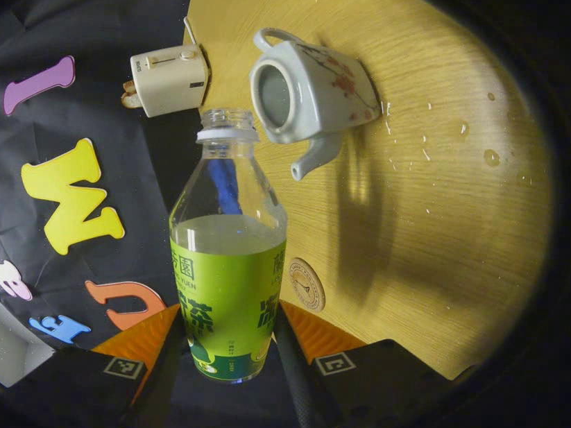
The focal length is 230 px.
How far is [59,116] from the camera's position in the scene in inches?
12.40

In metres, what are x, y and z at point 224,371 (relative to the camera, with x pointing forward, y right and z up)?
(0.102, -0.029, -0.113)

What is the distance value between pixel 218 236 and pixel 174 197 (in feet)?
1.706

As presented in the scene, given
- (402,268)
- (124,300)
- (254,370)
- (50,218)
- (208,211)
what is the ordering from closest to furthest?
(208,211)
(254,370)
(402,268)
(50,218)
(124,300)

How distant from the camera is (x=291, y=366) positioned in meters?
0.079

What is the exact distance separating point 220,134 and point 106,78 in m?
0.682

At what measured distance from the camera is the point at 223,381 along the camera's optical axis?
0.106 m

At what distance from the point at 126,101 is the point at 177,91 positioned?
0.148 meters

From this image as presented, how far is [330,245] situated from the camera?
234 mm

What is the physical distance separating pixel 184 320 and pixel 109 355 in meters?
0.054

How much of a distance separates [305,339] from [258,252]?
5.7cm

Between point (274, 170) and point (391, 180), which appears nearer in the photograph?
point (391, 180)

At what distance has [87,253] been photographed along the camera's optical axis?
1.445ft

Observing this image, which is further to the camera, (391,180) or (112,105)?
(112,105)

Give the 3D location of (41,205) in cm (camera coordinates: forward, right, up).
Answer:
(34.0, -68.1, 2.9)

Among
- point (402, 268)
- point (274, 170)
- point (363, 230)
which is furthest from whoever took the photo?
point (274, 170)

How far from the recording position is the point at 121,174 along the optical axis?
1.479ft

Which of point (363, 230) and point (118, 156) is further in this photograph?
point (118, 156)

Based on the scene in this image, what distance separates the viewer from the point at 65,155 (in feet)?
1.174

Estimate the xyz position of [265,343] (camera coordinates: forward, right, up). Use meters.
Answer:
(0.115, -0.007, -0.090)

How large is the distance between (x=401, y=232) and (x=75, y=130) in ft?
2.399

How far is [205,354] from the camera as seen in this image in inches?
3.89

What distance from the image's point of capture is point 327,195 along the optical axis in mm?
214
